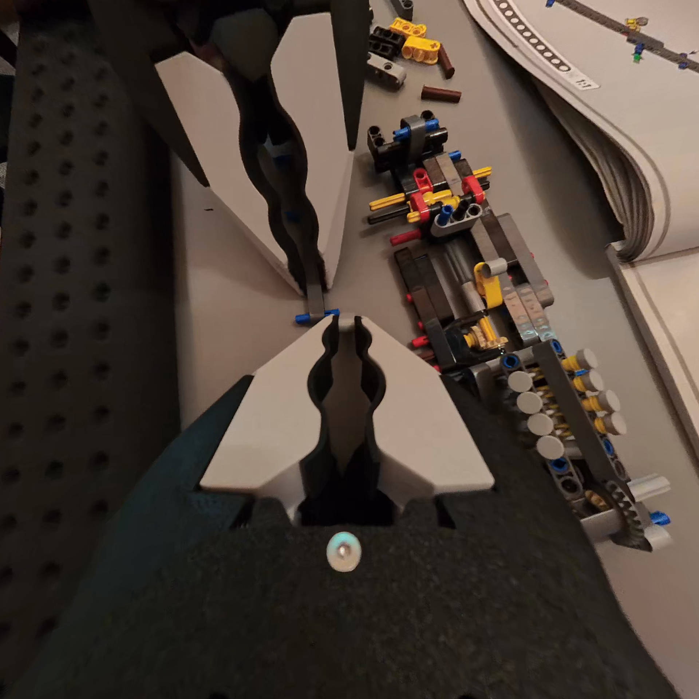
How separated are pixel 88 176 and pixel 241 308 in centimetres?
11.9

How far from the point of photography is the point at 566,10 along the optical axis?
18.2cm

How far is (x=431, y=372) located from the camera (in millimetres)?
97

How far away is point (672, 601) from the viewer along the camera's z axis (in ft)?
0.396

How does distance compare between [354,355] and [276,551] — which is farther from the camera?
[354,355]

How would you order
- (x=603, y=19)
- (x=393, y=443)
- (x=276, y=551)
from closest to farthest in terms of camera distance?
(x=276, y=551)
(x=393, y=443)
(x=603, y=19)

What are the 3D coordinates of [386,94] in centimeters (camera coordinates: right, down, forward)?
(2.3, -16.3, 18.7)

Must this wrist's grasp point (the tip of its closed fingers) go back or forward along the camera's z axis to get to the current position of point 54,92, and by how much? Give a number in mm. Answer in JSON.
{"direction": "forward", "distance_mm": 35}

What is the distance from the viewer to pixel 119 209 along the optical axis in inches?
6.52

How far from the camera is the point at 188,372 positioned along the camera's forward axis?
0.536ft

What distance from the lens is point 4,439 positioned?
145 millimetres

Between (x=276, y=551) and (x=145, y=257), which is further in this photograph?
(x=145, y=257)

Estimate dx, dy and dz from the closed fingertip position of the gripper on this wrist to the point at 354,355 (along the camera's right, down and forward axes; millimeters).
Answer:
(4, 18, 4)

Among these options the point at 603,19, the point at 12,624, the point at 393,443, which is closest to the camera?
the point at 393,443

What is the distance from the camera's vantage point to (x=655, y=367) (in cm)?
14.0

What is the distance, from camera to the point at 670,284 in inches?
5.61

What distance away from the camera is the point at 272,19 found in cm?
10.6

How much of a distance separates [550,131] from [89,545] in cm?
31.7

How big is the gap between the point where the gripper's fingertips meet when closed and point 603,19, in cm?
24.0

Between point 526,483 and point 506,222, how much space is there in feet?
0.456

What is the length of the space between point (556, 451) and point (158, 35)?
0.198 m

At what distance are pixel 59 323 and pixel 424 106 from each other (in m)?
0.244

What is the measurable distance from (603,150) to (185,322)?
23.5 cm

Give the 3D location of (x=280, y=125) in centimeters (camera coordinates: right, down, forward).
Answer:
(-4.0, -13.0, 17.1)

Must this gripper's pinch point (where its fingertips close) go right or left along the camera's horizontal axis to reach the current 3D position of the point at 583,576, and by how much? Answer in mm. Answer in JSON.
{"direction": "right", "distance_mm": 40}

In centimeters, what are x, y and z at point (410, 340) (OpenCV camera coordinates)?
(3.2, -0.5, 15.5)

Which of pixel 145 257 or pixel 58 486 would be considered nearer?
pixel 58 486
